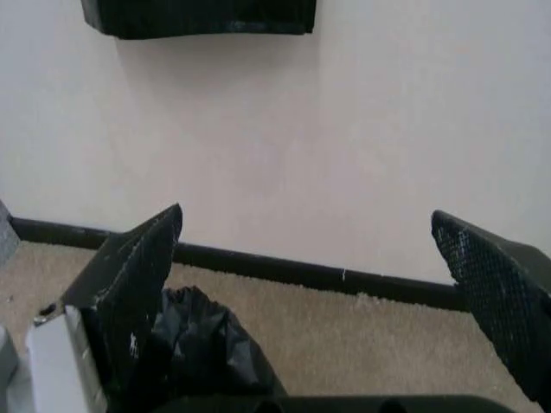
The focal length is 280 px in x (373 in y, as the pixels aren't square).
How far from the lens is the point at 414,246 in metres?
0.497

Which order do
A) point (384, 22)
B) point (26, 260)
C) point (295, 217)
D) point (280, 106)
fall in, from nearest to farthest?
point (384, 22) < point (280, 106) < point (295, 217) < point (26, 260)

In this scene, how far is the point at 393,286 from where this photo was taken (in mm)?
571

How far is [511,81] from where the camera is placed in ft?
1.071

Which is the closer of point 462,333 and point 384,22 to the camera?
point 384,22

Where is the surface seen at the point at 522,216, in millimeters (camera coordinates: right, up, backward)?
(369, -12, -420)

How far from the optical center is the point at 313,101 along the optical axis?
1.272ft

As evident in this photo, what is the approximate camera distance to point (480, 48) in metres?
0.314

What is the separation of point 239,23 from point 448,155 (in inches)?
12.09

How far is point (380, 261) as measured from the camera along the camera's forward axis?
536 millimetres

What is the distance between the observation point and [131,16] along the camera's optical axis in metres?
0.302

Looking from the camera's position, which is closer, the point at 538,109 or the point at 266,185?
the point at 538,109

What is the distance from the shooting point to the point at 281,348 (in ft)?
1.786

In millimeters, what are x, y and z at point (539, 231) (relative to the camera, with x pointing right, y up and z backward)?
(403, -29, -429)

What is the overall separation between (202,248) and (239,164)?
0.206 meters

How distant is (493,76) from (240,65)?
1.015 ft

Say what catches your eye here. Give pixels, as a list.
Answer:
- bag (206,349)

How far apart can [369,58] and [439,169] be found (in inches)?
6.50
